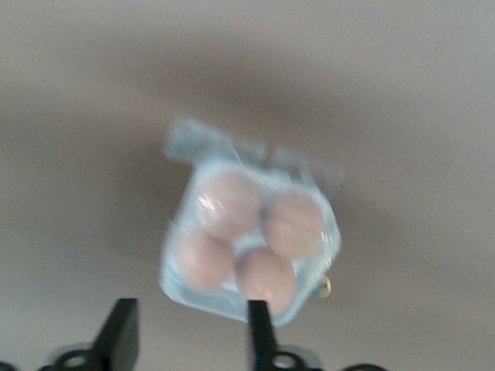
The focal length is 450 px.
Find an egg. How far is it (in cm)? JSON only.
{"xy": [265, 275], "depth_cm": 30.5}
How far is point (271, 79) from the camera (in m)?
0.303
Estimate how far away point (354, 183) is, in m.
0.341
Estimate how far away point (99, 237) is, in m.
0.351
